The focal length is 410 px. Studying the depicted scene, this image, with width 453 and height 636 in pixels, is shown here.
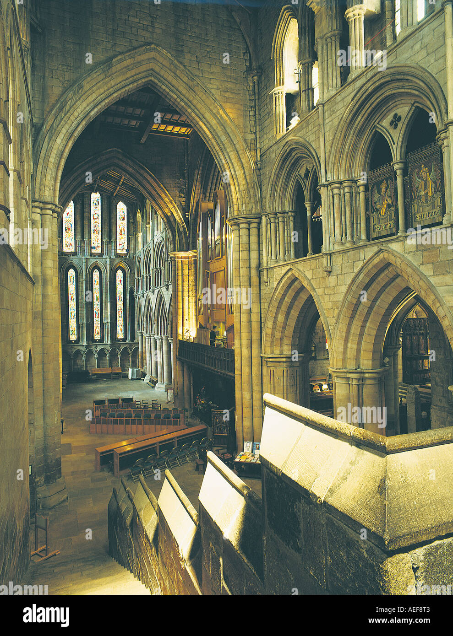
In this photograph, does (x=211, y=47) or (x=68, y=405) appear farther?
(x=68, y=405)

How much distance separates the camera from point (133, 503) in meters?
5.39

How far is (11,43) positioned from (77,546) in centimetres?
812

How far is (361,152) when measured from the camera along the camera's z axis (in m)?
8.12

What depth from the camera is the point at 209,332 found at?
16391 mm

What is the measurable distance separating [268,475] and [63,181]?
57.4ft

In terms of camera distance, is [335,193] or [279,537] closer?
[279,537]

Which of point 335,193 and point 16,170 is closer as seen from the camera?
point 16,170

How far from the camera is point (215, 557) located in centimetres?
195

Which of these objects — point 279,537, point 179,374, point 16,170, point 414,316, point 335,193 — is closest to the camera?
point 279,537

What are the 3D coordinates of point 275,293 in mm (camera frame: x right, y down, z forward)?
(1303, -670, 11062)

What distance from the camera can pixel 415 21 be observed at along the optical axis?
21.1 feet

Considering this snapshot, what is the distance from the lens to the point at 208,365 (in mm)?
15008

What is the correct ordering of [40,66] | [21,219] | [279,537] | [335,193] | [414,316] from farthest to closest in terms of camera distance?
[414,316] > [40,66] > [335,193] > [21,219] > [279,537]

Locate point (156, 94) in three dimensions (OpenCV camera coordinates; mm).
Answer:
(-2531, -8152, 14984)

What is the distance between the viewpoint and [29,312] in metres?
7.96

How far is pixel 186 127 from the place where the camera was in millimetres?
16844

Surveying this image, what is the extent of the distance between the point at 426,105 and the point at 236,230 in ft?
20.4

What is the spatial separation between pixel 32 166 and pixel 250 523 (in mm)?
10702

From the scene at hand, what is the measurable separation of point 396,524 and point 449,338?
18.3 feet

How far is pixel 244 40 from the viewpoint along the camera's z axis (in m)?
12.1

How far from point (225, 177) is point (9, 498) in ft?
33.7

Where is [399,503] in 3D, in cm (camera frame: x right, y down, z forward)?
(45, 48, 108)
